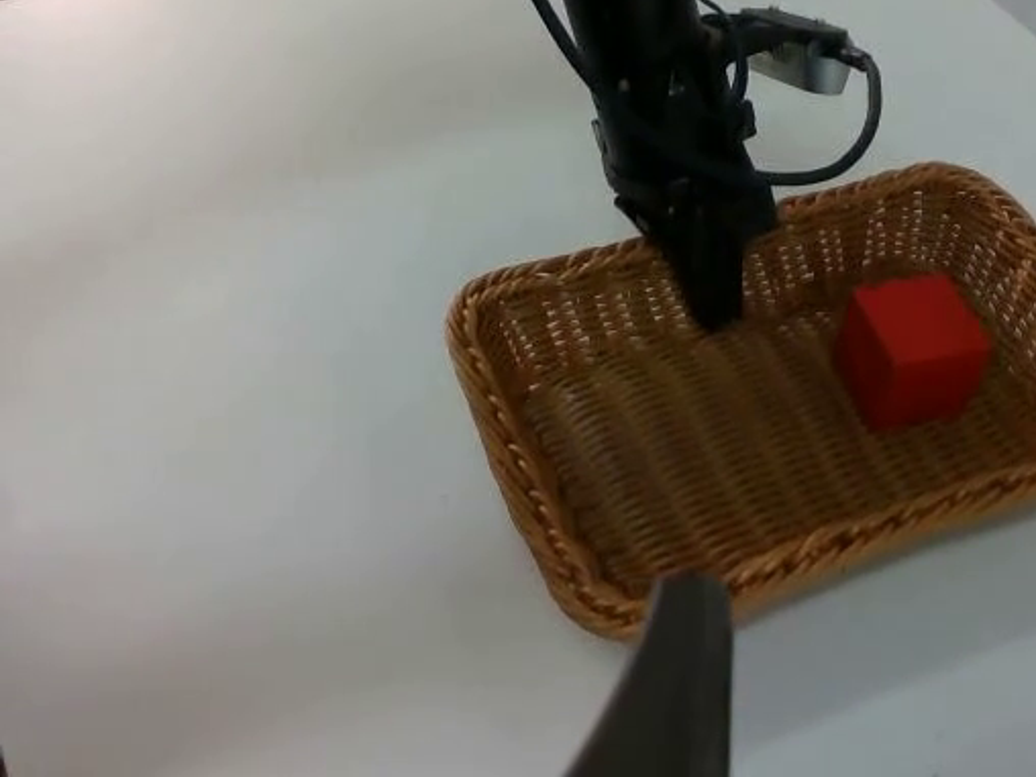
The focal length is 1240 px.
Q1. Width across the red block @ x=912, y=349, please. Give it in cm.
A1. ~7.6 cm.

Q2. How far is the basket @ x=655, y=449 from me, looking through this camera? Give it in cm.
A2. ~58.3 cm.

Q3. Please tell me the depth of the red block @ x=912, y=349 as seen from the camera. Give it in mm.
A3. ~564 mm.

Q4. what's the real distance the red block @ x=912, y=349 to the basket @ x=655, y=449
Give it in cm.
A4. ~12.7 cm.

